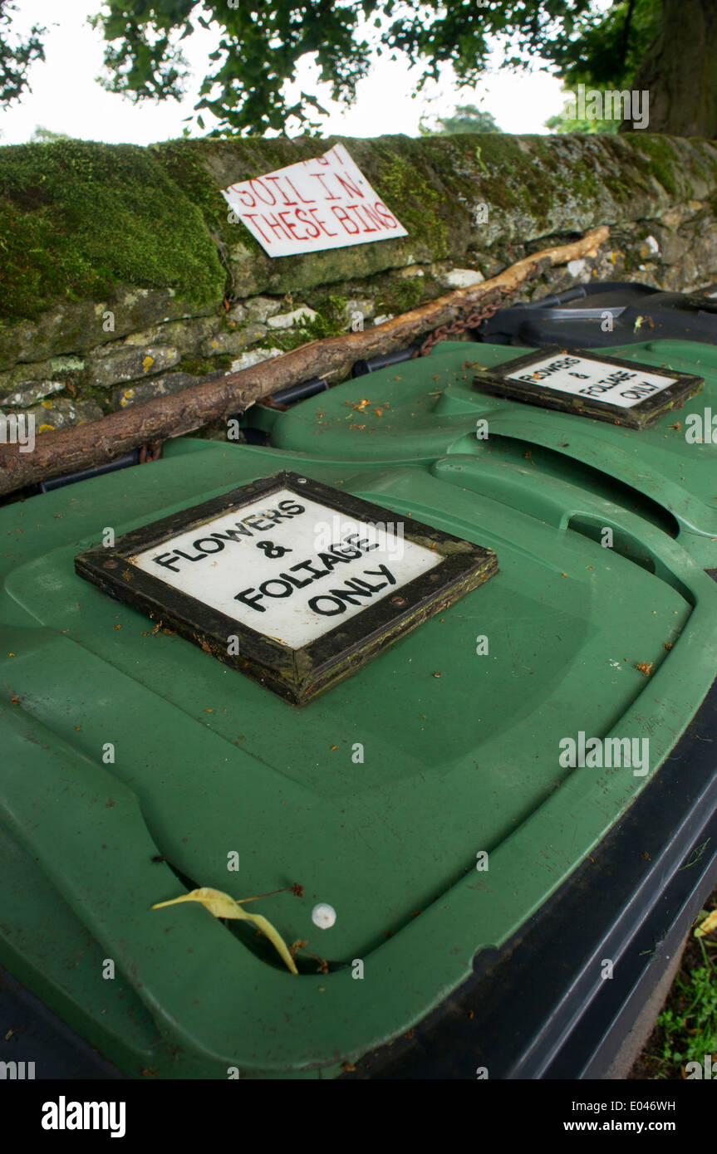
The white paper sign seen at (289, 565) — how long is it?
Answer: ~252 mm
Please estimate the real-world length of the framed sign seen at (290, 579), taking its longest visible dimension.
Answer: ~333 mm
